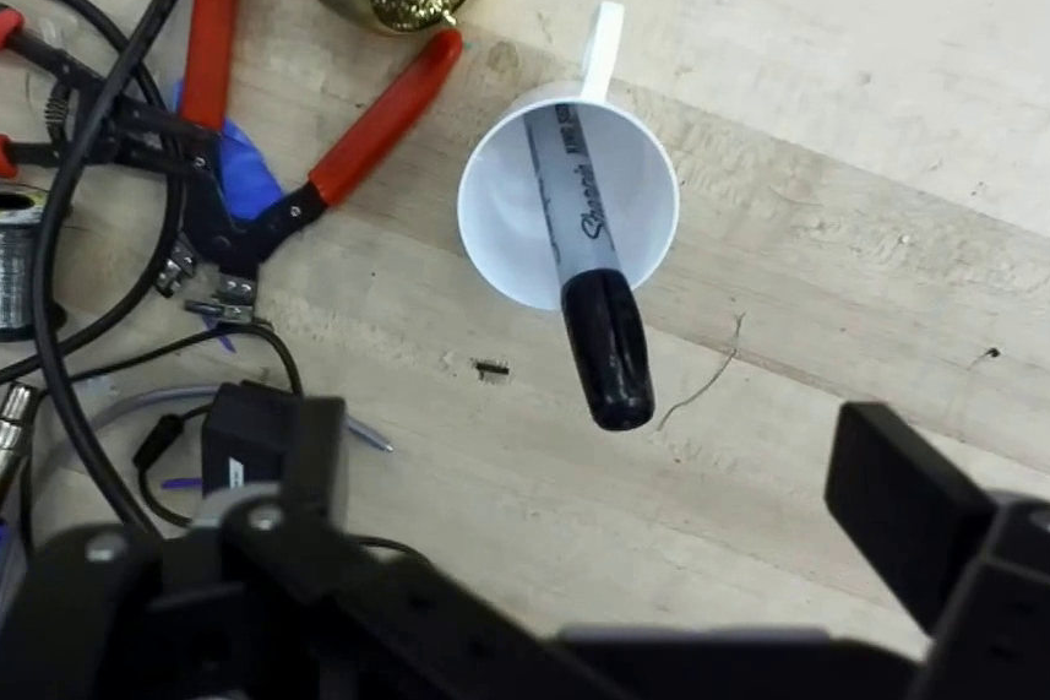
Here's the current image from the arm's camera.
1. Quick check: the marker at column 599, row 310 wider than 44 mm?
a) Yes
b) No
b
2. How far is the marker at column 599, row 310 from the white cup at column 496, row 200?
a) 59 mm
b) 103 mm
b
